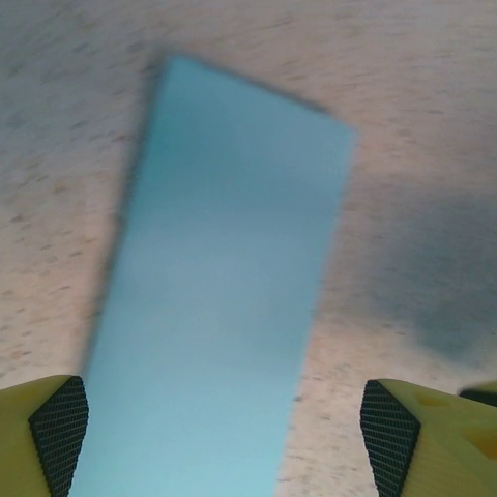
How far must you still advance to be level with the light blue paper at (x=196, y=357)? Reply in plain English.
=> Ignoring sideways offset, the light blue paper at (x=196, y=357) is ahead of the fingertips along the approach axis by 0.080 m.
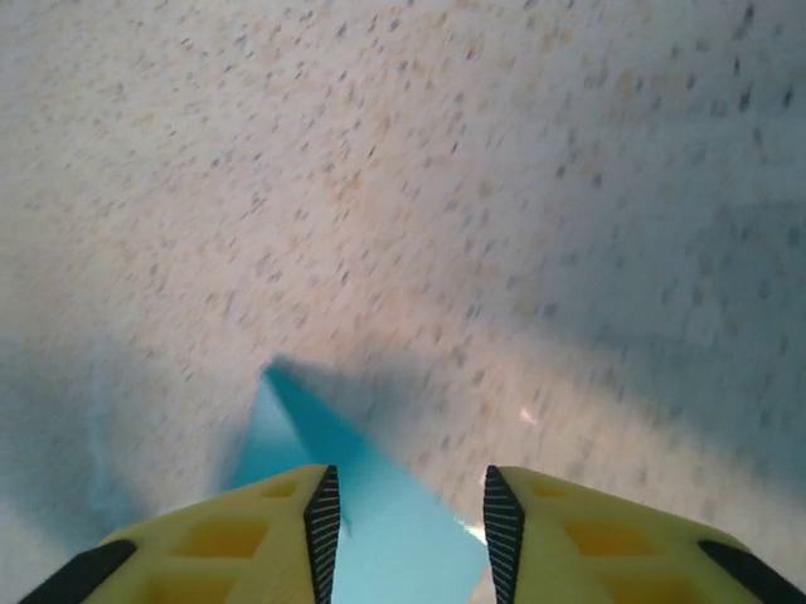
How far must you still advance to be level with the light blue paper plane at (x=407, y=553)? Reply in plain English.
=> Ignoring sideways offset, the light blue paper plane at (x=407, y=553) is ahead of the fingertips along the approach axis by 0.032 m.
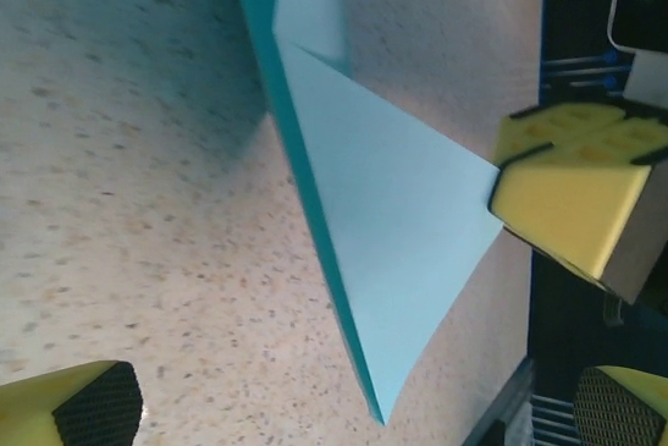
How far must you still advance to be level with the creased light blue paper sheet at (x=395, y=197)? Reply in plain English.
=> Ignoring sideways offset, the creased light blue paper sheet at (x=395, y=197) is ahead of the fingertips along the approach axis by 0.044 m.
